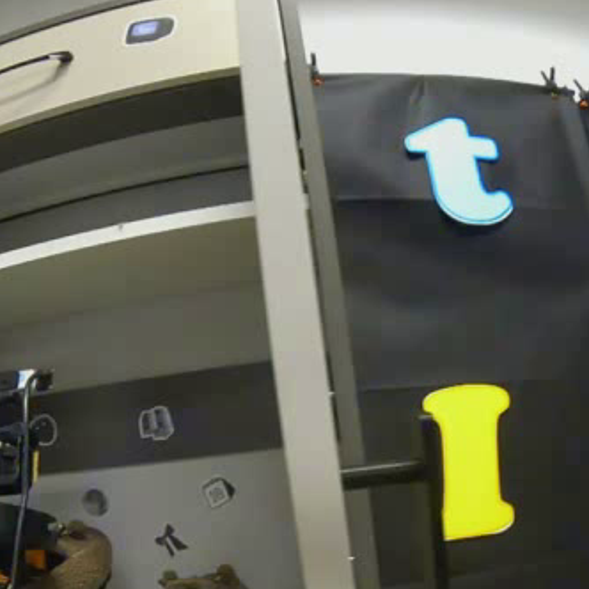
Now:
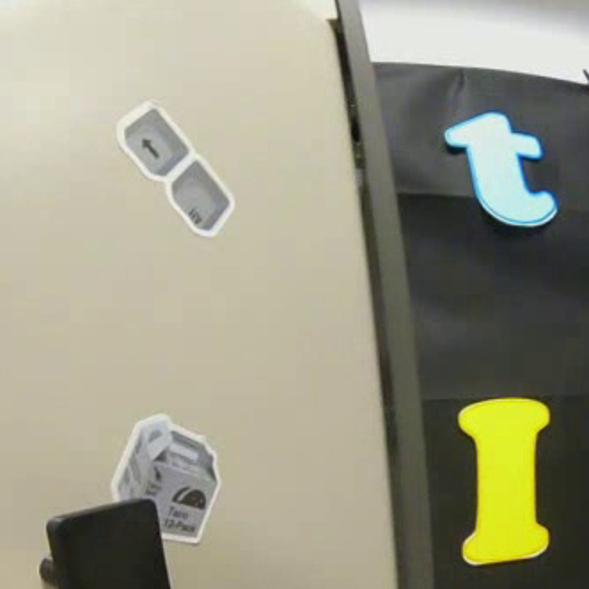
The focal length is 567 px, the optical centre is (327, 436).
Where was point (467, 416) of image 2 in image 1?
[431, 402]
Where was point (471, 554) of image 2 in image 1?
[443, 530]
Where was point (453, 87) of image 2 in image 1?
[413, 95]
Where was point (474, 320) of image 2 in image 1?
[433, 313]
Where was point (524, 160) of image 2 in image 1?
[481, 162]
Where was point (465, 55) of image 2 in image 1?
[426, 63]
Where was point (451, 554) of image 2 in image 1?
[423, 531]
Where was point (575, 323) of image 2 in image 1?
[533, 314]
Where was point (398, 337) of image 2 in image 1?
[336, 335]
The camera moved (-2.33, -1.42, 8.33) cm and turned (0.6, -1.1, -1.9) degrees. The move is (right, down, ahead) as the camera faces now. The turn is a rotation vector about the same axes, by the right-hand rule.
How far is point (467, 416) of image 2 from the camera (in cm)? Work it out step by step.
In image 1: (431, 402)
Lens distortion: small
Without the rotation = (431, 402) rotated by (-0.6, 1.1, 1.9) degrees = (443, 411)
Disparity in x = 443 − 467 = -24 px
Pixels from centre = 443 − 327 = 116 px
Depth = (focal length × move right − pixels from centre × move ahead) ÷ disparity = (567 × (-2.33) − 116 × 8.33) ÷ (-24) = (-1321.11 − 966.28) ÷ (-24) = -2287.39 ÷ (-24) = 95.3 cm
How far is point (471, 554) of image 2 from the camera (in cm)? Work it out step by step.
In image 1: (443, 530)
Lens distortion: too large to triangulate
Estimated depth ≈ 96.4 cm
